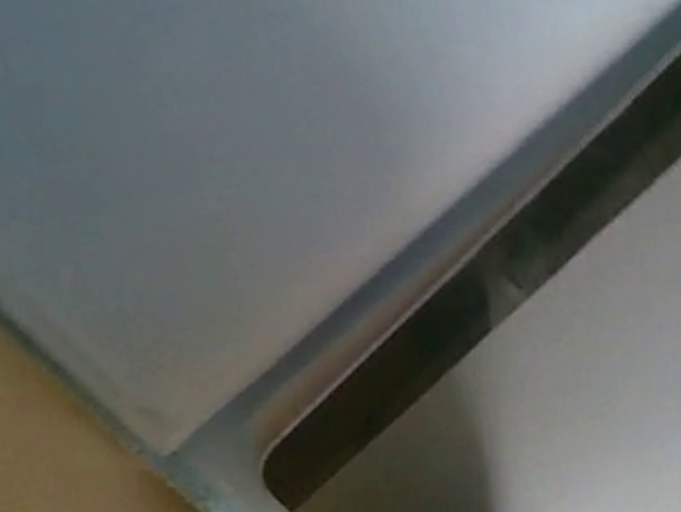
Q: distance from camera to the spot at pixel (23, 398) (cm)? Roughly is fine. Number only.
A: 8
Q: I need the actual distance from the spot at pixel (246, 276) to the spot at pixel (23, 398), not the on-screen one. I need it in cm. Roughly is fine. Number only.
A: 2
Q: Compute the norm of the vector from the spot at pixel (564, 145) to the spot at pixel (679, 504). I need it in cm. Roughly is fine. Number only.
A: 6
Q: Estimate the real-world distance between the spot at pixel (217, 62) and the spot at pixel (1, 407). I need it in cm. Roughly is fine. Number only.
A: 3
